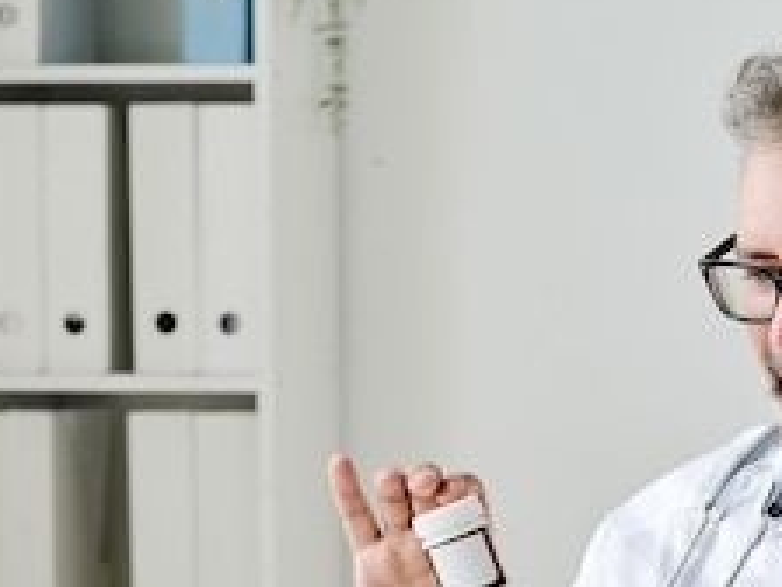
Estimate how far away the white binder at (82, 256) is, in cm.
376.2
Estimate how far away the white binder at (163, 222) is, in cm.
375.6
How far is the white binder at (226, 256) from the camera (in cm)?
373.8
